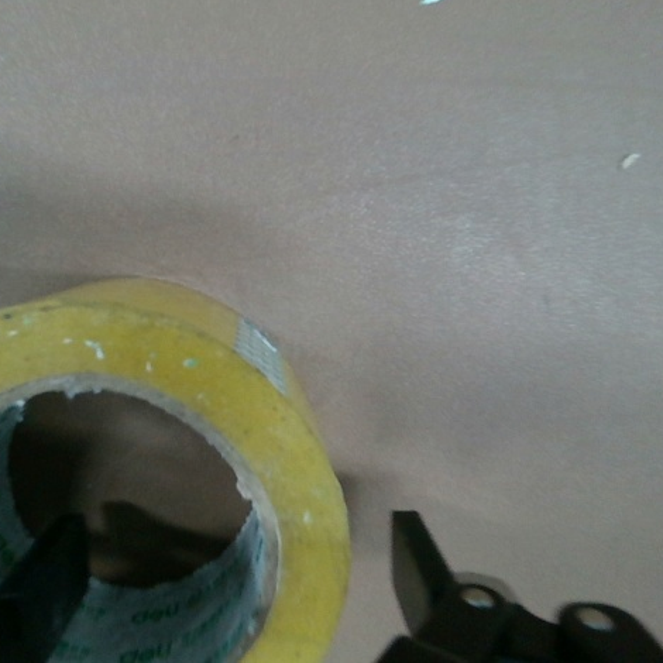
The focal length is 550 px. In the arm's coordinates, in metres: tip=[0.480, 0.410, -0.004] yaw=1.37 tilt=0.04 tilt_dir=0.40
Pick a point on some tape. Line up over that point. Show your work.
Tape: pixel (105, 367)
Going straight down, the gripper lands at: (239, 525)
Error right in the image: about -0.022 m
Error up in the image: about 0.060 m
Image right, in the arm's axes = (cos(yaw), sin(yaw)) = (cos(1.37), sin(1.37)) = (0.199, 0.980)
Image up, in the arm's axes = (-sin(yaw), cos(yaw)) = (-0.980, 0.199)
Move = error right * image right + error up * image up = -0.022 * (0.199, 0.980) + 0.060 * (-0.980, 0.199) = (-0.063, -0.010) m
Goal = tip + move = (0.480, 0.410) + (-0.063, -0.010) = (0.417, 0.400) m
Length of the move = sqrt((-0.063)^2 + (-0.010)^2) = 0.064 m
Lined up before moving (within 0.02 m)? 0.064 >= 0.02, so no
